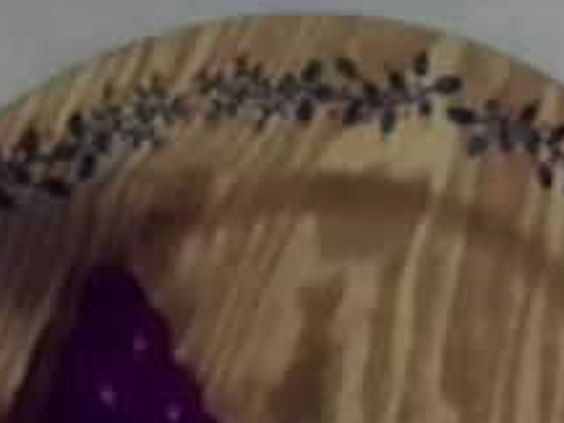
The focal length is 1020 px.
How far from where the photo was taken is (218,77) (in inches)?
12.46

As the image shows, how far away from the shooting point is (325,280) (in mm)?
315

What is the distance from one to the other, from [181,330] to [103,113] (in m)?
0.07

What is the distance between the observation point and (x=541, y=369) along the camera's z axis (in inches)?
12.59

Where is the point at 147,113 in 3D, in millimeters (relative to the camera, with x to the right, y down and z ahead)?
(-41, -31, 311)

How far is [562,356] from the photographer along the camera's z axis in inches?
12.66

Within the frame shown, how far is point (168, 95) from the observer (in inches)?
12.34

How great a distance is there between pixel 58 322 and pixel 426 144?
12.8 cm

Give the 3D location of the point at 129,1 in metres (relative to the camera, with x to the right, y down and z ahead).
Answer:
(-0.049, -0.069, 0.324)

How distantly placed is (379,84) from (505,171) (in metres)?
0.05

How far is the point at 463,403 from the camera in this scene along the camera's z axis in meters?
0.31

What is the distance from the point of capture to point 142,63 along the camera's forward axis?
0.31 meters

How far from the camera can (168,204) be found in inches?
12.17

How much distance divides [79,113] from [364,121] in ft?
0.29

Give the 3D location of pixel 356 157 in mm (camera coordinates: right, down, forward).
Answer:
(23, -17, 320)

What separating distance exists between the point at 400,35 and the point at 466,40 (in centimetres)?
2.2

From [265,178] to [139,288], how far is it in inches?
2.04

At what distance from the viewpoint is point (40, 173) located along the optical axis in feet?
1.00
